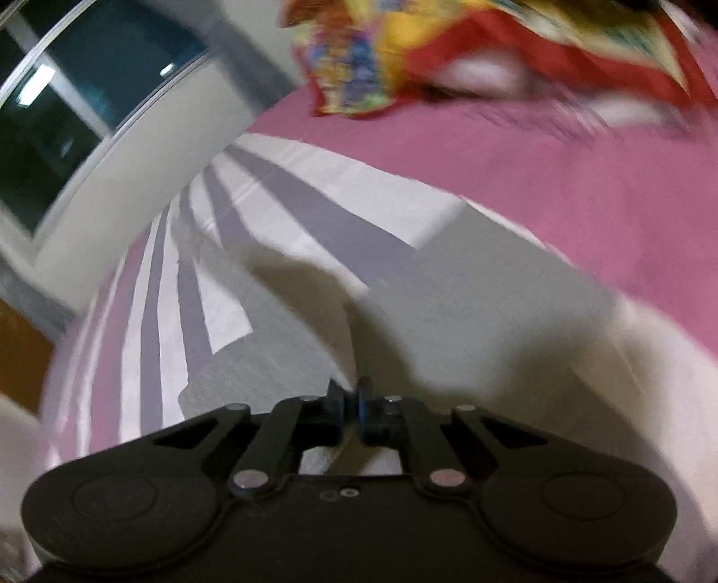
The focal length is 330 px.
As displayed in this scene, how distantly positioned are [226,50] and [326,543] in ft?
6.636

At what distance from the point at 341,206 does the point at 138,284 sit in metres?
0.507

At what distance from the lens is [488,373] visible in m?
0.170

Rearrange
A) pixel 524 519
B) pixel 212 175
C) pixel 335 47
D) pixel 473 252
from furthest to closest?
1. pixel 212 175
2. pixel 335 47
3. pixel 473 252
4. pixel 524 519

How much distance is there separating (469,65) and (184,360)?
1.566ft

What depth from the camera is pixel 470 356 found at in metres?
0.182

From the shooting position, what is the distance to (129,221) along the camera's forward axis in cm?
157.4

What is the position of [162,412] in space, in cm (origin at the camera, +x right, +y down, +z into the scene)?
(-20.6, 11.7, 30.1)

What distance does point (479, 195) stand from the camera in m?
0.260

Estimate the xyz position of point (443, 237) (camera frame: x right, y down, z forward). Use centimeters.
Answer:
(6.9, -5.2, 24.9)

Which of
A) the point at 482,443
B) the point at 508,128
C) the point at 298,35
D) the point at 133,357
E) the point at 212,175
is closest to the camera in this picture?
the point at 482,443

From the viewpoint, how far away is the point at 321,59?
565 millimetres

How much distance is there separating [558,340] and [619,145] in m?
0.228

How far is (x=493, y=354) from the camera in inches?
6.91

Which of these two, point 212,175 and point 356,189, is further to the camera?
point 212,175

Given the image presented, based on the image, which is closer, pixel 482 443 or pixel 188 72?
pixel 482 443

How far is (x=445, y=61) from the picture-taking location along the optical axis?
0.311 meters

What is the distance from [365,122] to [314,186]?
0.161 meters

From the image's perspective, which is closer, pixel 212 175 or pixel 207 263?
pixel 207 263

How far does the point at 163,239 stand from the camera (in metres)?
0.673

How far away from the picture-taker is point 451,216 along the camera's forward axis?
25.8cm

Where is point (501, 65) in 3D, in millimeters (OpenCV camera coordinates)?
(168, -273, 280)

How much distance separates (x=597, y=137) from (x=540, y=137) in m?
0.063
